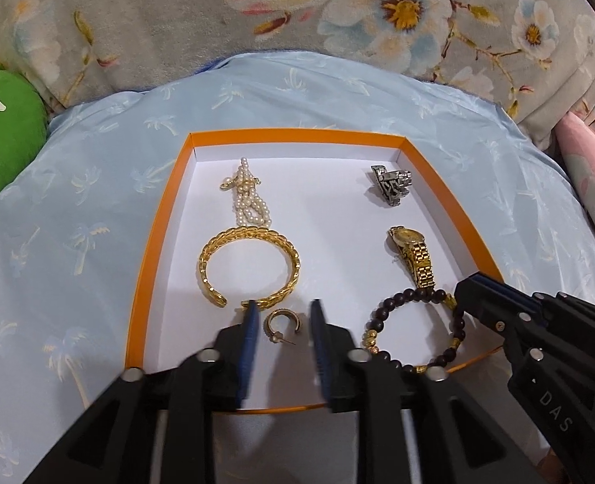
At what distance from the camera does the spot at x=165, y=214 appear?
14.3cm
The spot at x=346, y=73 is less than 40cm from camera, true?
yes
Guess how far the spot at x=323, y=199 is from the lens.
19.7cm
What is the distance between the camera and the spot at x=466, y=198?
22.1cm
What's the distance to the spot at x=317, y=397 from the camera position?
10.8cm
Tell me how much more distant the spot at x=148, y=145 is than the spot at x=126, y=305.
9.3cm
